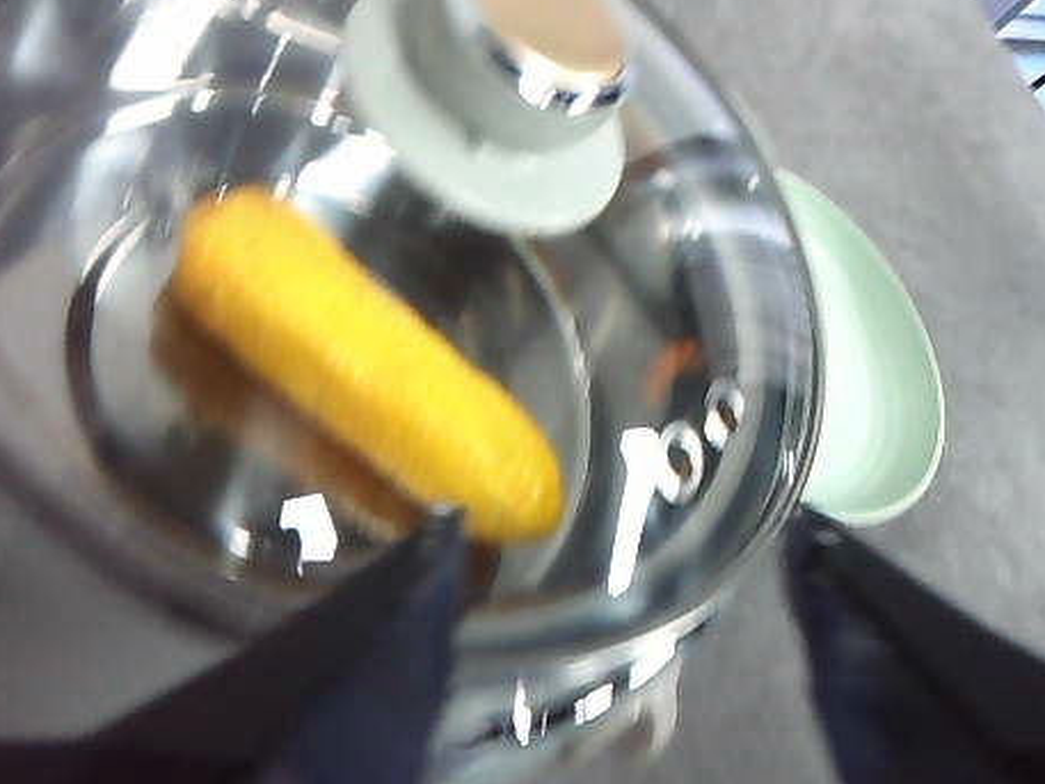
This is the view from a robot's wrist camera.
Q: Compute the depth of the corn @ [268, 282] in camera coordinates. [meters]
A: Depth: 0.29 m.
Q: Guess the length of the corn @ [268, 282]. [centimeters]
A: Around 13 cm long.
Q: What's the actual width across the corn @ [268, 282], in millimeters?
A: About 42 mm, judging by the image.
